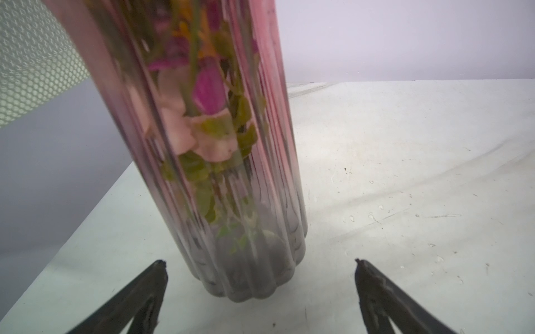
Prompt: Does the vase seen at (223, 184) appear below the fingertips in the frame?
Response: No.

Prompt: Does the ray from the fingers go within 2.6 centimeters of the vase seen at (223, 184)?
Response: No.

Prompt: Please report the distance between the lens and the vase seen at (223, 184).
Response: 7.4 centimeters.

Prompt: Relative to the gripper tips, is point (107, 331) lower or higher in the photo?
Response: Lower.

